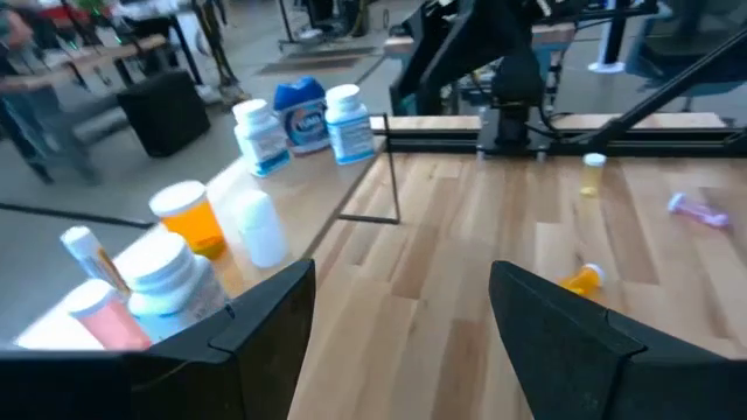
If the aim is to nudge the pink bottle at 714,217 so it ends up further from the white bottle at 260,134, should the gripper contact the pink bottle at 714,217 on its left or right side from the camera's perspective?
A: right
B: left
-> B
With x growing to the right, is centre_x minus the pink bottle at 714,217's x greater than zero?
A: no
B: yes
-> A
Scanning the photo from top to bottom, do you reach the white bottle at 260,134 after the pink bottle at 714,217?
A: yes
B: no
-> B
